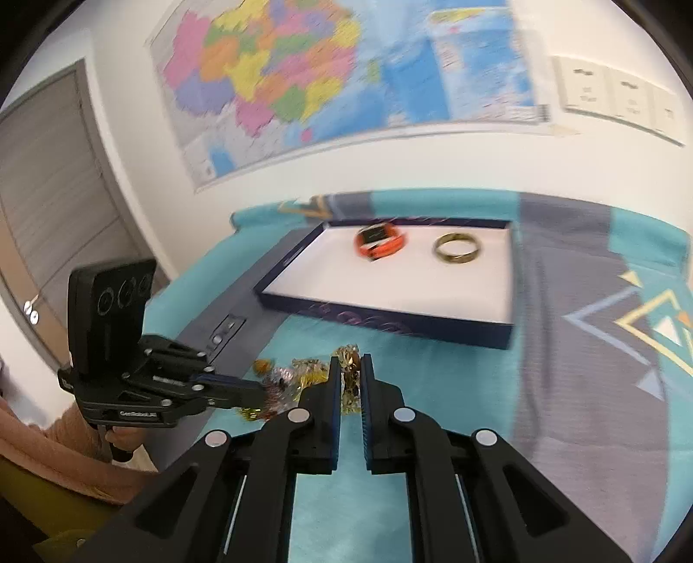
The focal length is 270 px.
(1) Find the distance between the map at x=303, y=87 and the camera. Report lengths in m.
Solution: Roughly 0.367 m from the viewpoint.
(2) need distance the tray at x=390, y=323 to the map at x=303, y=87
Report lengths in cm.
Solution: My estimate is 44.5 cm.
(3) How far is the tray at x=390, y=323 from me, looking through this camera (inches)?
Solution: About 9.4 in.
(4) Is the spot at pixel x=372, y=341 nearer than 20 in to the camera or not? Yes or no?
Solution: Yes.
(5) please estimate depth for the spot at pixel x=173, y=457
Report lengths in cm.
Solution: It's roughly 18.9 cm from the lens.
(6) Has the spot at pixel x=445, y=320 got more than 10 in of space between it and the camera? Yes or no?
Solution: No.
